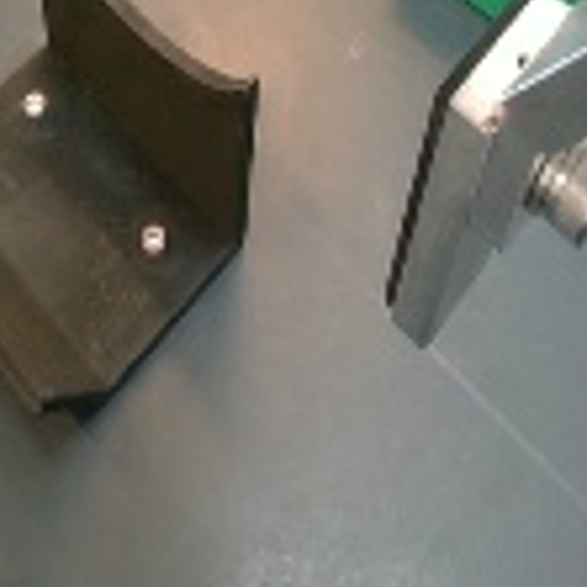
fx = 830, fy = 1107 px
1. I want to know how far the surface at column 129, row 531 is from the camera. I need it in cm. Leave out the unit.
29.0
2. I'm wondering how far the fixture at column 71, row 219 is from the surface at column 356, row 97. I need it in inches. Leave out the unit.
5.5
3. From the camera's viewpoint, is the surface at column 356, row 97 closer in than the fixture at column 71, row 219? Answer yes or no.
No
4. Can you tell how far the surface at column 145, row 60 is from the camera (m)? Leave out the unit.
0.315
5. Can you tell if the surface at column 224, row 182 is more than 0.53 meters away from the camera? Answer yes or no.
No
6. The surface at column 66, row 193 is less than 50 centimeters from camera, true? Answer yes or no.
Yes
